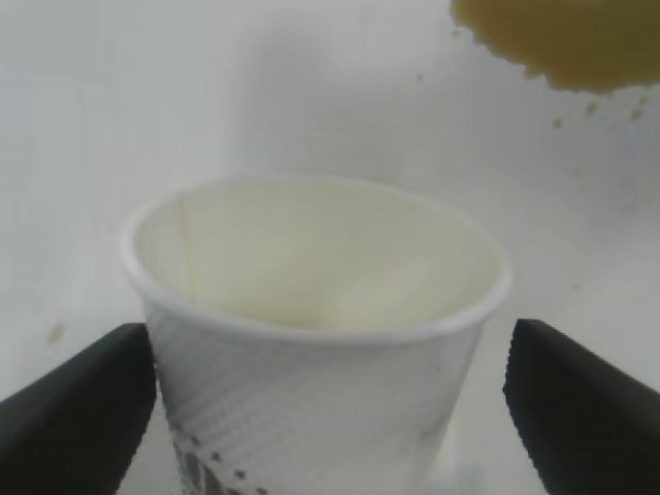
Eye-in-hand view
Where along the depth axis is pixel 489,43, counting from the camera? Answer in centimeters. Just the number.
14.4
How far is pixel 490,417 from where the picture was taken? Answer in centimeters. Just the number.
17.6
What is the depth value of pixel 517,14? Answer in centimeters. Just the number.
14.2
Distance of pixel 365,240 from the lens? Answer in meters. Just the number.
0.152
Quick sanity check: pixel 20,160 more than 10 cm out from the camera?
yes
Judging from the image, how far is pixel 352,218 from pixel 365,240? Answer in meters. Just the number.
0.008
